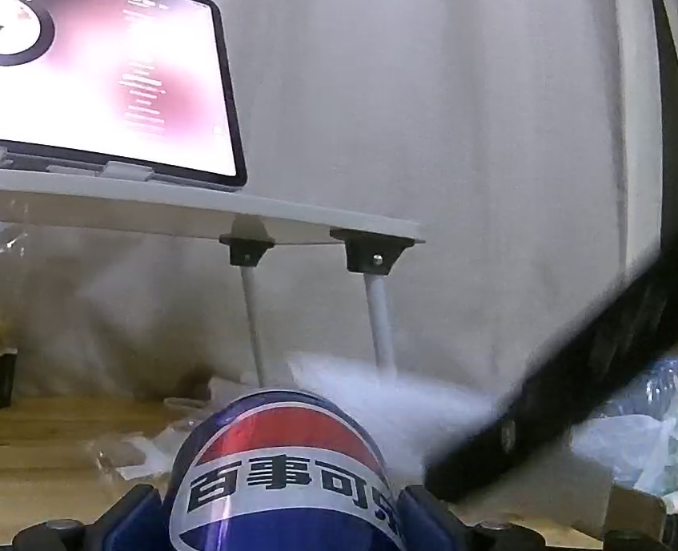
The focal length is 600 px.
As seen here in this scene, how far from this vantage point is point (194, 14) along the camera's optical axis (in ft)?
1.320

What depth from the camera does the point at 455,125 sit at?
0.838 m

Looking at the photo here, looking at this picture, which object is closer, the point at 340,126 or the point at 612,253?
the point at 340,126

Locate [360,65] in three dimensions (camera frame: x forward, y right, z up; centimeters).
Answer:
(76.5, 3.3, 28.0)

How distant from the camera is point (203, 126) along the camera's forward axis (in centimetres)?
36.5

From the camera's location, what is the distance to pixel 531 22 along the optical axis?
3.032 feet

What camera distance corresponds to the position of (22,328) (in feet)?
1.968

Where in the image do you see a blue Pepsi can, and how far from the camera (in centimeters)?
(289, 516), 10.6 centimeters

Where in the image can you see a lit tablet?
(47, 68)

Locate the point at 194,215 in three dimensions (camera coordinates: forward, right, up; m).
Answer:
(0.334, -0.082, 0.035)

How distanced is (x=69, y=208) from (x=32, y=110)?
0.061 meters

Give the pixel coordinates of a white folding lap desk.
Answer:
[55,204]

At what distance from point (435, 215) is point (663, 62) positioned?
3.017 feet

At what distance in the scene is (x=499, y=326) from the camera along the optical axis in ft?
2.891

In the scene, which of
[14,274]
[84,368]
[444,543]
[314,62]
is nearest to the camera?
[444,543]

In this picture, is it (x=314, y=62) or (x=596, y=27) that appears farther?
(x=596, y=27)

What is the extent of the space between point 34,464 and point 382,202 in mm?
531

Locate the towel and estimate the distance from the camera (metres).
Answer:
[383,404], 0.172 metres

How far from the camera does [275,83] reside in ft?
2.326

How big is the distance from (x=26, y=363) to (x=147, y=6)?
0.432 meters

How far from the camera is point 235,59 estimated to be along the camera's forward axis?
68.1cm
